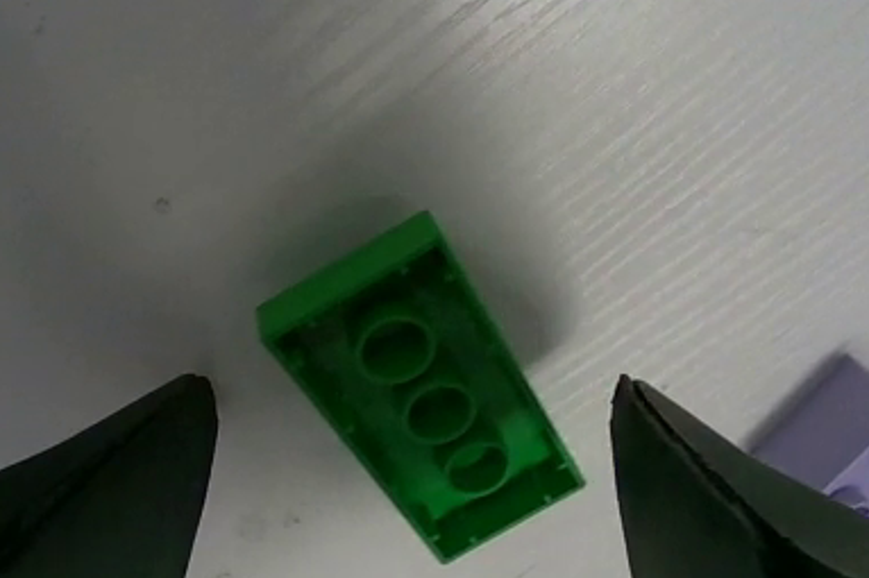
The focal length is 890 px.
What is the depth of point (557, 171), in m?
0.147
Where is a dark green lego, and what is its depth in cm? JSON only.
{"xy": [389, 341], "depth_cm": 14.5}
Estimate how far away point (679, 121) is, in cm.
14.8
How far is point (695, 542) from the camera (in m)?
0.100
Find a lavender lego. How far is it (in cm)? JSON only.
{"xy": [851, 440], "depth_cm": 17.8}
